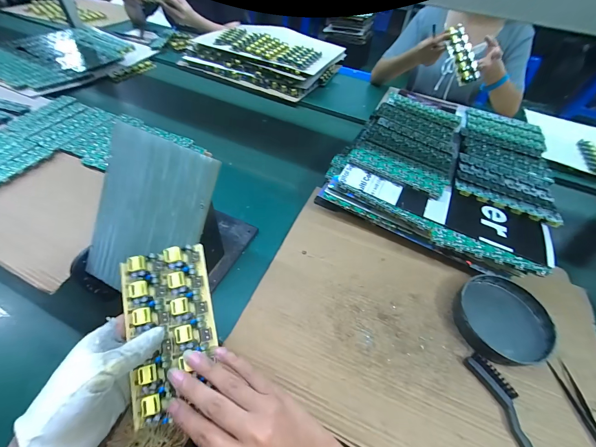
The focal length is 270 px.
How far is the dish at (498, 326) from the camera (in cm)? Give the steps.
Edge pixels: (453, 321), (552, 322)
Physical size ≈ 15.4 cm
Apparent size = √((552 − 453)² + (322 − 321)²) = 99 px
Distance = focal length × physical size ÷ apparent size = 270 × 15.4 ÷ 99 = 42.0 cm
